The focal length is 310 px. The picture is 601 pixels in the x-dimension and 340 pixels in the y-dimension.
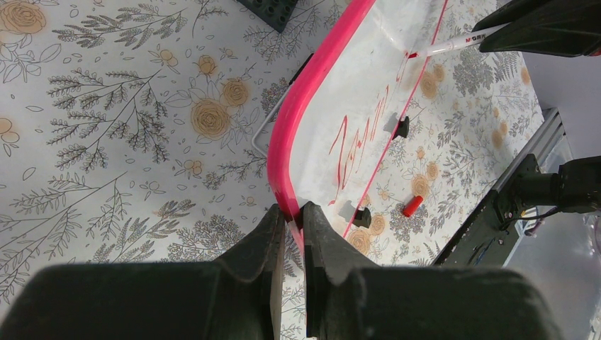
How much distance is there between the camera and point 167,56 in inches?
11.43

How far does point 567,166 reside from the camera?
1.741ft

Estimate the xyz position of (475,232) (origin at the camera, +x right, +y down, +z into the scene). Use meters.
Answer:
(0.307, 0.105, 0.534)

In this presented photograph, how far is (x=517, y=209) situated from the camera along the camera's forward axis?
0.59 m

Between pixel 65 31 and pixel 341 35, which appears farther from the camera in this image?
pixel 65 31

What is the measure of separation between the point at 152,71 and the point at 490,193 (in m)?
0.59

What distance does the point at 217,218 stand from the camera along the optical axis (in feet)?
0.99

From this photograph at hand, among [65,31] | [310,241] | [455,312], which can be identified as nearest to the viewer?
[455,312]

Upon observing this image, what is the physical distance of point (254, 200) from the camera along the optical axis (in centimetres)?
32.5

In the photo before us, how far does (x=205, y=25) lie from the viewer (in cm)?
31.2

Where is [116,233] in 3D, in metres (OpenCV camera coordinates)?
(-0.158, 0.051, 0.258)

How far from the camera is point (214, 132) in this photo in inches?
12.13

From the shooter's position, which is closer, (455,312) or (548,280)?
(455,312)

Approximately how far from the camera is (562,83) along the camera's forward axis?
733mm

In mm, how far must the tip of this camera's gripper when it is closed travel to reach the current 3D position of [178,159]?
183

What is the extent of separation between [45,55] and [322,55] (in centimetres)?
26.1

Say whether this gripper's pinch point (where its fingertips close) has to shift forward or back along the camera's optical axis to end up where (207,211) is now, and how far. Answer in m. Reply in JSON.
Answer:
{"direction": "forward", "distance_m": 0.149}

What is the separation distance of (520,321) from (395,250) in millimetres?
425

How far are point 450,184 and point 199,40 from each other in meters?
0.43

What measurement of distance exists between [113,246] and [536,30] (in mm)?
377

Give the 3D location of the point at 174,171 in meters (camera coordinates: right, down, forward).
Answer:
(-0.120, -0.002, 0.286)

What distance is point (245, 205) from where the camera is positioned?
1.048 feet

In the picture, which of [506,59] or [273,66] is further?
[506,59]

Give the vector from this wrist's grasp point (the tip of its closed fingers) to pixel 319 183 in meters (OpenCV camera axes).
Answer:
(0.011, -0.014, 0.007)

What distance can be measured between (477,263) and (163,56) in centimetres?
56.7

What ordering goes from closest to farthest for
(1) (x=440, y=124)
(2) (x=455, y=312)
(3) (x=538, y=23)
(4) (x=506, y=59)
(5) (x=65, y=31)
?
(2) (x=455, y=312) → (3) (x=538, y=23) → (5) (x=65, y=31) → (1) (x=440, y=124) → (4) (x=506, y=59)

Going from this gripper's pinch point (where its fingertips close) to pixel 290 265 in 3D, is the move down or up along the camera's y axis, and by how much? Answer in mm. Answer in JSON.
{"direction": "down", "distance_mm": 85}
